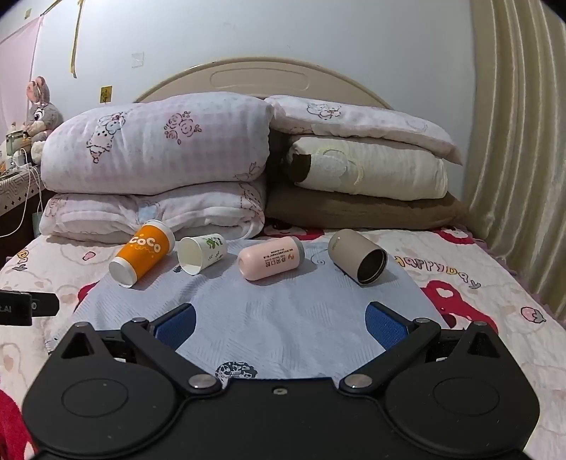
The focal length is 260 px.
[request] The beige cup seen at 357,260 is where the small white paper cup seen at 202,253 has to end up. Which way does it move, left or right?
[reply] right
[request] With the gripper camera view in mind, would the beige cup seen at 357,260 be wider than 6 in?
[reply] no
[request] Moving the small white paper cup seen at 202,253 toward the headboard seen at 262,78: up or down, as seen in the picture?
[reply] up
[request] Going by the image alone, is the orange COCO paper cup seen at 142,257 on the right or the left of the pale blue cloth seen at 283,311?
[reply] left
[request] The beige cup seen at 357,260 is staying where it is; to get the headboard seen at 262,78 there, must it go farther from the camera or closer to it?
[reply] closer
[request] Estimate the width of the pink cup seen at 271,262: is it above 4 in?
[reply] no
